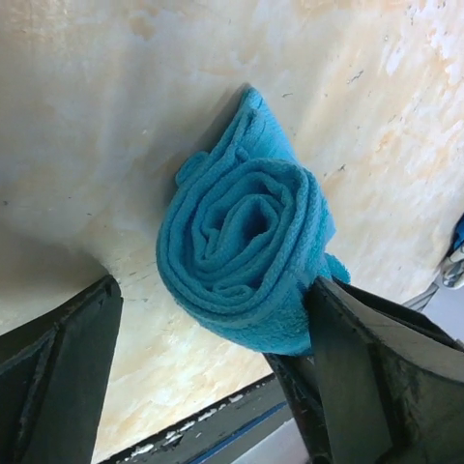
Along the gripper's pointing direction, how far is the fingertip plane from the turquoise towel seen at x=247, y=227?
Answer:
0.6 centimetres
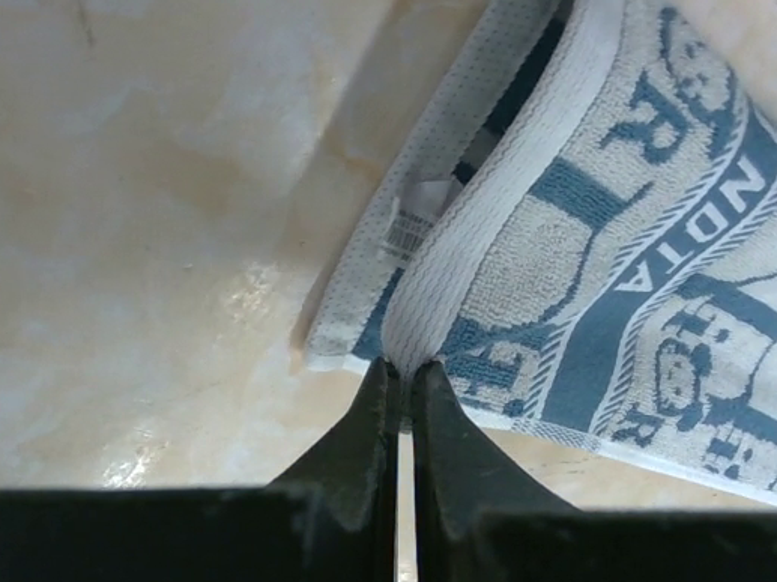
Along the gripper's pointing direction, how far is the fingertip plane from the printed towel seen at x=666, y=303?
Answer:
5.1 centimetres
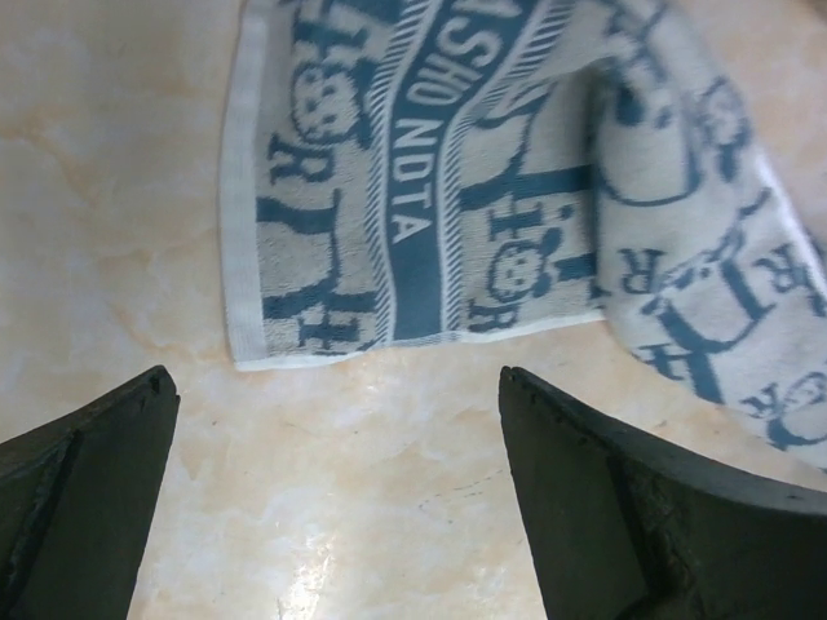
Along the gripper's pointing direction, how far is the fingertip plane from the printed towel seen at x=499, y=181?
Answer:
10.6 centimetres
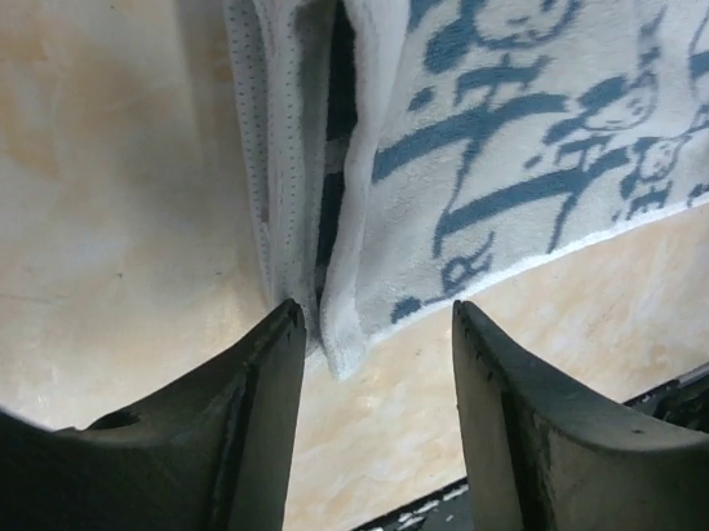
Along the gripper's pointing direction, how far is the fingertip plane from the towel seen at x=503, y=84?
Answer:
5.0 centimetres
